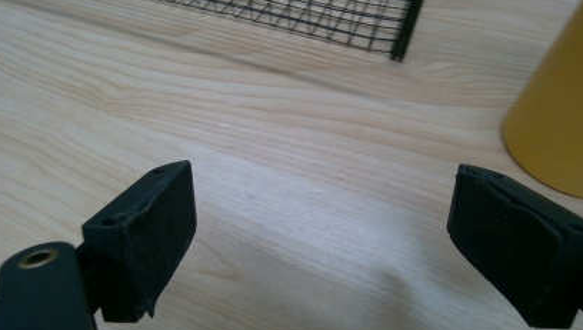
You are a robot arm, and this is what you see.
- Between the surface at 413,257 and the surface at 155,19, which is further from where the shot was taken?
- the surface at 155,19
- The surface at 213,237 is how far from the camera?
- around 12.5 cm
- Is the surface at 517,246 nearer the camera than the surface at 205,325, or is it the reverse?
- the surface at 517,246
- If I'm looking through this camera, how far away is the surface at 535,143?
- around 13.2 cm
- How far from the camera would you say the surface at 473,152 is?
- around 14.9 cm
